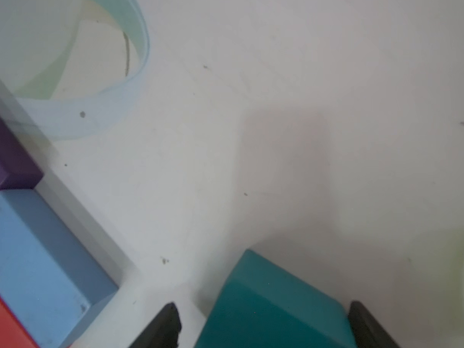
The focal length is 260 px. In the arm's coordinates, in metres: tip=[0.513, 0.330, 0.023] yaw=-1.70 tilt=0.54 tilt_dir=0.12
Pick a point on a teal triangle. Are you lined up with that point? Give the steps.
Teal triangle: pixel (277, 326)
Spot straight below the gripper: (263, 313)
Gap right in the picture: about 0.007 m
Gap up in the picture: about 0.006 m, ignoring height (the point only appears below the landing spot because of the viewpoint)
Picture right, in the arm's axes = (cos(yaw), sin(yaw)) = (cos(-1.70), sin(-1.70)) = (-0.129, -0.992)
Picture up, in the arm's axes = (-sin(yaw), cos(yaw)) = (0.992, -0.129)
Move = gap right * picture right + gap up * picture up = 0.007 * (-0.129, -0.992) + 0.006 * (0.992, -0.129) = (0.005, -0.008) m
Target = tip + move = (0.513, 0.330) + (0.005, -0.008) = (0.518, 0.322) m
Distance to move = sqrt(0.005^2 + (-0.008)^2) = 0.009 m
Lined up (within 0.02 m)? 0.009 < 0.02, so yes
